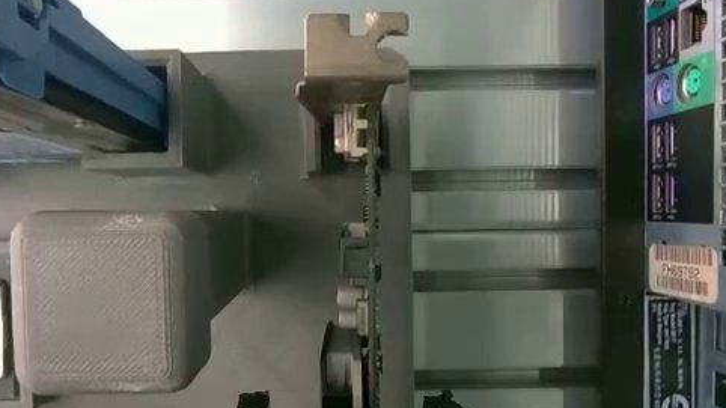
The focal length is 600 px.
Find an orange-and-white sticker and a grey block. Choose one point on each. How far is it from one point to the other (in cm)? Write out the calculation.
Orange-and-white sticker: pixel (683, 271), depth ≈ 19.5 cm
Grey block: pixel (89, 300), depth ≈ 9.0 cm
Offset across the image ≈ 15.5 cm
Depth offset = 19.5 − 9.0 = 10.5 cm
Total distance = √(offset across the image² + depth offset²) = √(15.5² + 10.5²) = 18.7 cm
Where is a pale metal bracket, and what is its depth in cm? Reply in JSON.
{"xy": [350, 47], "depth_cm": 10.9}
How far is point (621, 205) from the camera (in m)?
0.217
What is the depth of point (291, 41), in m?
0.233
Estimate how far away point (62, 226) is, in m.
0.091
